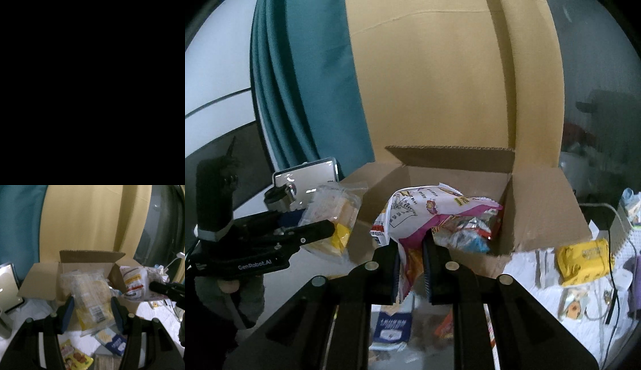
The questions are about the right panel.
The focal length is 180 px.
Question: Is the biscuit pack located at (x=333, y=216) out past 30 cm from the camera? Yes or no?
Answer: No

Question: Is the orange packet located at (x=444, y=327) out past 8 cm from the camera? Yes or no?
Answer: Yes

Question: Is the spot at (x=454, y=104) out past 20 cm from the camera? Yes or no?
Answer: Yes

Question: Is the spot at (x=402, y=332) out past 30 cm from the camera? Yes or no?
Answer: No

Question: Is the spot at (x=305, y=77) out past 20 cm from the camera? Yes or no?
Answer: Yes

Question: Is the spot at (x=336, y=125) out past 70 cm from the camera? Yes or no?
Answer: No

